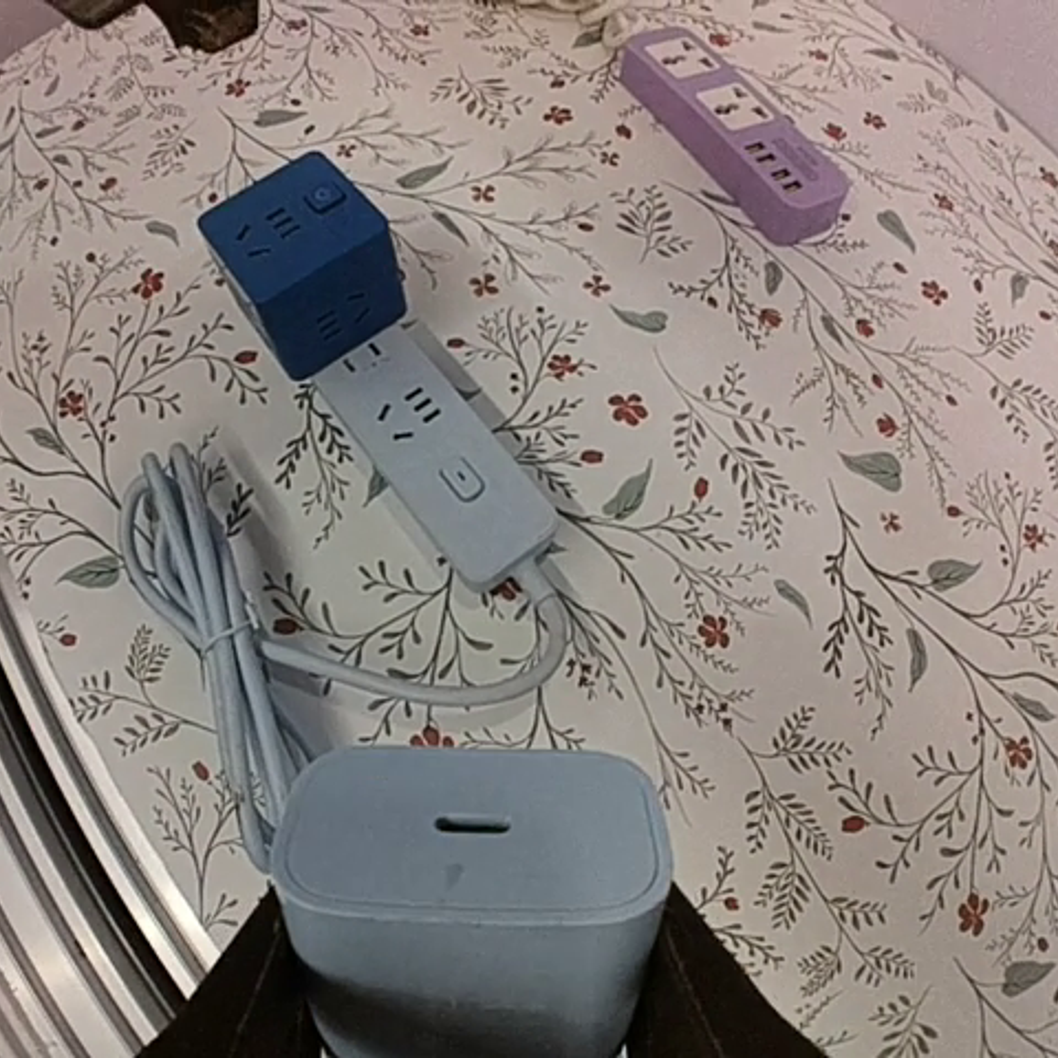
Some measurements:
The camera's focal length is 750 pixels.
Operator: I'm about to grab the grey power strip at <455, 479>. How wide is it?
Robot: around 4.4 cm
